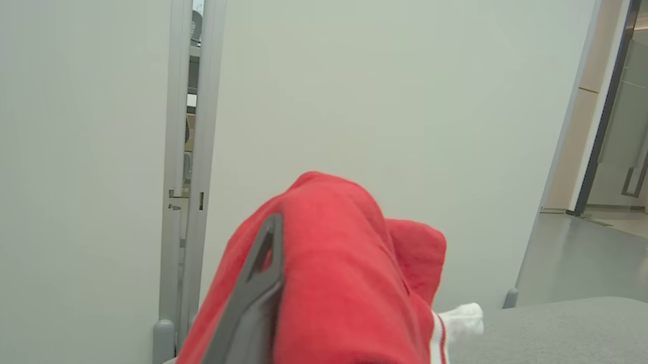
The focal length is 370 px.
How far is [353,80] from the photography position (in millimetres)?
763

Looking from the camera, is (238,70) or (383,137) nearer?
(238,70)

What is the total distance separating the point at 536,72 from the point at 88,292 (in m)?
1.131

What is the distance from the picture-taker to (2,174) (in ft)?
1.710

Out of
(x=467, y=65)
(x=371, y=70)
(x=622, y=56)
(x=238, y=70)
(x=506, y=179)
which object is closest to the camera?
(x=238, y=70)

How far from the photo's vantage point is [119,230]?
62.3 centimetres

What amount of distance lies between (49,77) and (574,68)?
1210mm

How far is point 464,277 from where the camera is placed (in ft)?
3.467

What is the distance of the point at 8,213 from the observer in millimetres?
535

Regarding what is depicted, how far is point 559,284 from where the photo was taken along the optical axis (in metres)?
2.096

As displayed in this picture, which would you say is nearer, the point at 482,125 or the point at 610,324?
the point at 610,324

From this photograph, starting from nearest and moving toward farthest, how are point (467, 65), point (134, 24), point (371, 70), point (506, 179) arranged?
point (134, 24) → point (371, 70) → point (467, 65) → point (506, 179)

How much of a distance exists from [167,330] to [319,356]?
74.5 centimetres

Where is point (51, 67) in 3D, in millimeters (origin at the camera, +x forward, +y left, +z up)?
(524, 419, 179)

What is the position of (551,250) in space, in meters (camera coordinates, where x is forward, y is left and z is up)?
(2.652, -1.536, -0.471)

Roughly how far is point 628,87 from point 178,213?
426.1 centimetres

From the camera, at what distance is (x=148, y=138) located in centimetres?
61.4

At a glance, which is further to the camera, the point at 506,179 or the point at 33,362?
the point at 506,179

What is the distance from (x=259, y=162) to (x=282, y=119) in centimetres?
9.4

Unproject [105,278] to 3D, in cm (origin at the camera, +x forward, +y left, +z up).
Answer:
(62.7, 40.0, -17.8)

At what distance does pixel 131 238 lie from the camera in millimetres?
635

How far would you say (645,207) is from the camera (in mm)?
4129

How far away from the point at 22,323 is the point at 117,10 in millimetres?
565
